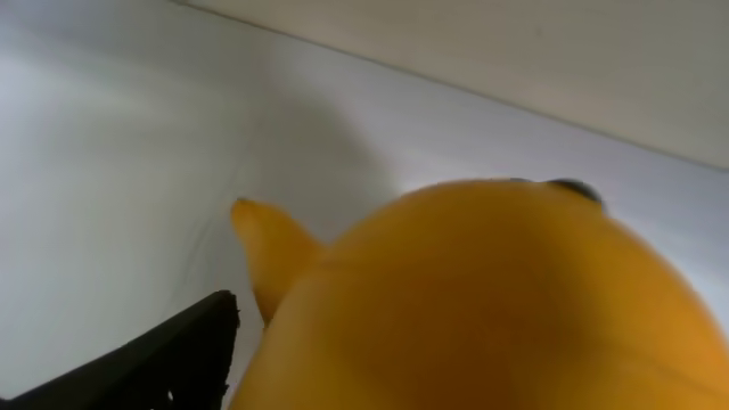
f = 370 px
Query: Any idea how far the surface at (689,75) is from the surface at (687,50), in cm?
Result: 1.4 cm
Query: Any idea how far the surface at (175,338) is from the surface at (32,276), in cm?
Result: 12.0 cm
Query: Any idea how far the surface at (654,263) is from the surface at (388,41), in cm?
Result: 16.4 cm
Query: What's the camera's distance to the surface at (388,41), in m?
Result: 0.185 m
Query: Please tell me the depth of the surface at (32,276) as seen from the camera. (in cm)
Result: 14.9 cm
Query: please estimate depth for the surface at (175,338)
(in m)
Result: 0.075 m
